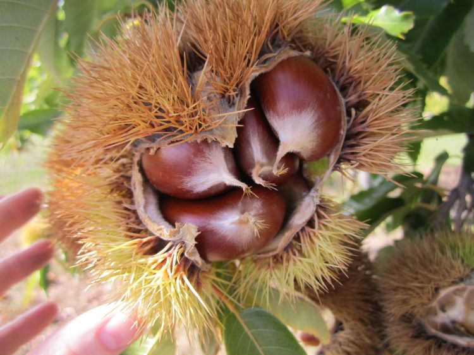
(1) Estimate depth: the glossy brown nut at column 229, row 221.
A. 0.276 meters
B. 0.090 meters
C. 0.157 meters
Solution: C. 0.157 meters
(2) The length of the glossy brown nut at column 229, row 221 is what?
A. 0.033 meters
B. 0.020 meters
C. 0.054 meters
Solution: A. 0.033 meters
